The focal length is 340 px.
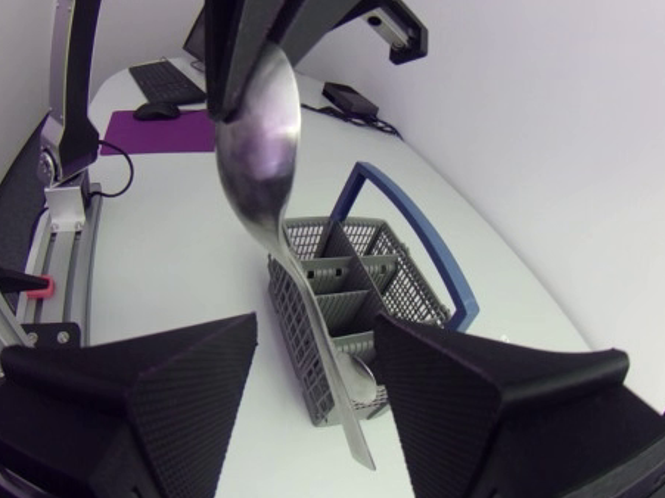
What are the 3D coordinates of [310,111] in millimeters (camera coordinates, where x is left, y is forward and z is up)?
(71, 1043, 456)

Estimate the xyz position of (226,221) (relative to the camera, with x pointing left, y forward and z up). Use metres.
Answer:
(0.175, 0.532, 0.044)

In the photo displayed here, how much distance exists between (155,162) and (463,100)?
829 millimetres

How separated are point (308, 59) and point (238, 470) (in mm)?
1873

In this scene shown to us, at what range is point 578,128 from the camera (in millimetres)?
576

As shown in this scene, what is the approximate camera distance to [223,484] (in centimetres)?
25.5

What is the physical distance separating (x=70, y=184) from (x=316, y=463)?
0.458 m

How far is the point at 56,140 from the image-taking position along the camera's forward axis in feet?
0.933

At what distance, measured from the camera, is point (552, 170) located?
659 mm

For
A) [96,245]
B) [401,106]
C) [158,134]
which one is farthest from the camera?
[401,106]

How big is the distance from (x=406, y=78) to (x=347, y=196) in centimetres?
87.8

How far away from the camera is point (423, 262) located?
612 mm

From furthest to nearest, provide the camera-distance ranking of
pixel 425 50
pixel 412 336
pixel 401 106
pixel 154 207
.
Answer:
pixel 401 106, pixel 154 207, pixel 425 50, pixel 412 336

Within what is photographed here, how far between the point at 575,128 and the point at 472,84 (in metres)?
0.343

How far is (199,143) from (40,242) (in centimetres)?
44.3

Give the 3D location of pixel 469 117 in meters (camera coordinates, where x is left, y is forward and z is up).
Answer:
(-0.396, 0.850, 0.372)

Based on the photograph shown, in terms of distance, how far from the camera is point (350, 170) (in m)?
0.802

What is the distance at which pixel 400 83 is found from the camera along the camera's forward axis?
3.514 feet

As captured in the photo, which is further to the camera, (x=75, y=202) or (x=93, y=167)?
(x=93, y=167)

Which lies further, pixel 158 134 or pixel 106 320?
pixel 158 134

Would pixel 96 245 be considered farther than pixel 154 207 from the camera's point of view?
No

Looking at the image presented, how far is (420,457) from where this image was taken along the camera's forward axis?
0.272 feet

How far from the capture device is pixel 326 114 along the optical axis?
1067mm
